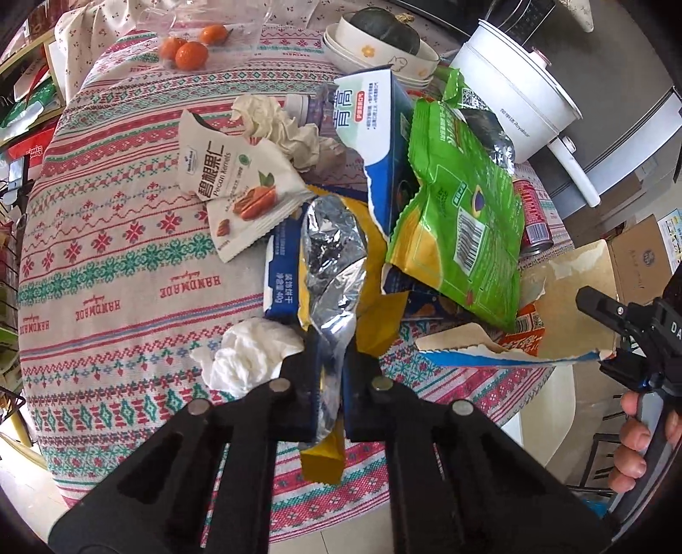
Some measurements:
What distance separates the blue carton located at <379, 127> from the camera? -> It's 0.110 m away.
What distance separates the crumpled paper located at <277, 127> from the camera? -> It's 0.156 m away.
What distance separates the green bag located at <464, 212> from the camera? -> It's 0.128 m away.
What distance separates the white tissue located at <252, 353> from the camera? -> It's 0.115 m away.
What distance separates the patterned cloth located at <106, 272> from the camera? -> It's 0.126 m away.
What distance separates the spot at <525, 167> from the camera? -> It's 0.382 m away.
